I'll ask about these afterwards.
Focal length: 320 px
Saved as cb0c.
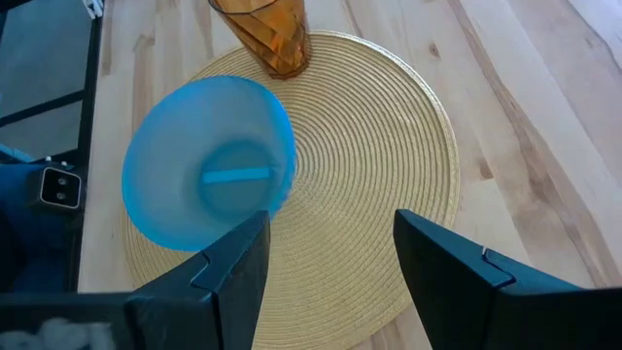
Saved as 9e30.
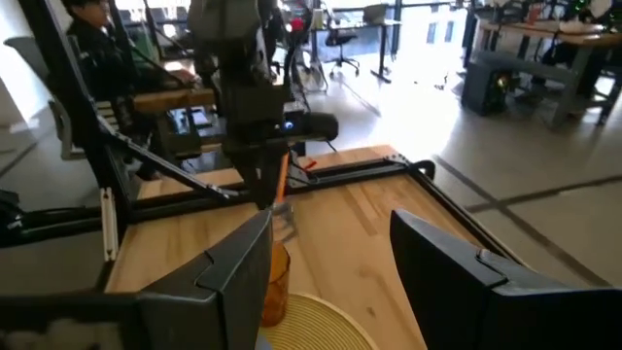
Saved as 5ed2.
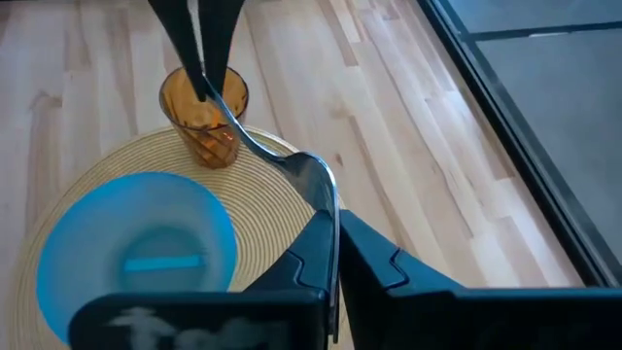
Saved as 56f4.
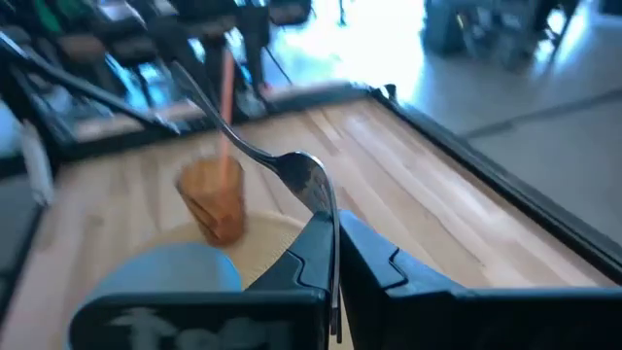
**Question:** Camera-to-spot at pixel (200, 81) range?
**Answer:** 276 mm

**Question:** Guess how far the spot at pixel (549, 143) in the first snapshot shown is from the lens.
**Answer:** 284 mm

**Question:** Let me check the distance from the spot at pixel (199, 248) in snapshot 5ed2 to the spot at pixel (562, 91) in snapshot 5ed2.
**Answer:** 2267 mm

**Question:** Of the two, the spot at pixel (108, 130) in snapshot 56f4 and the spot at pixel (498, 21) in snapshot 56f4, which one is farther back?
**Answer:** the spot at pixel (498, 21) in snapshot 56f4

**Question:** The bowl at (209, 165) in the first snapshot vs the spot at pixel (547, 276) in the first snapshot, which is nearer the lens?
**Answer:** the spot at pixel (547, 276) in the first snapshot

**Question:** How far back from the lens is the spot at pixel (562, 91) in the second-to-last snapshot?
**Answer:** 1847 mm

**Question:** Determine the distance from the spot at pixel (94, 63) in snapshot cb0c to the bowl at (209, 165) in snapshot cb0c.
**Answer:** 285 mm

